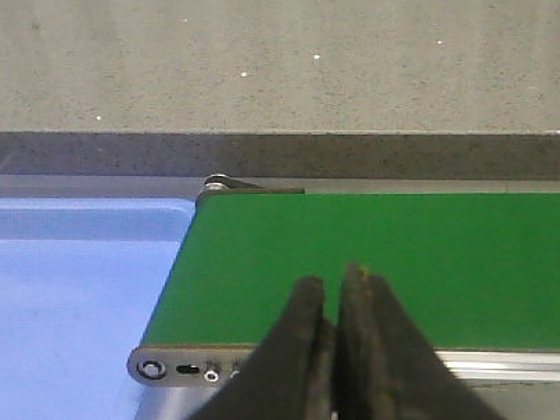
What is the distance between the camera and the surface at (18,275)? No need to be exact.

55 centimeters

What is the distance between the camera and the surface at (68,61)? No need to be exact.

67 centimeters

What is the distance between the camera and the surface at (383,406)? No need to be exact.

8 centimeters

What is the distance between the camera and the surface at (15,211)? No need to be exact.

58 centimeters

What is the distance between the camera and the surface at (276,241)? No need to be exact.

45 centimeters

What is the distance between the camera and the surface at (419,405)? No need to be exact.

8 centimeters

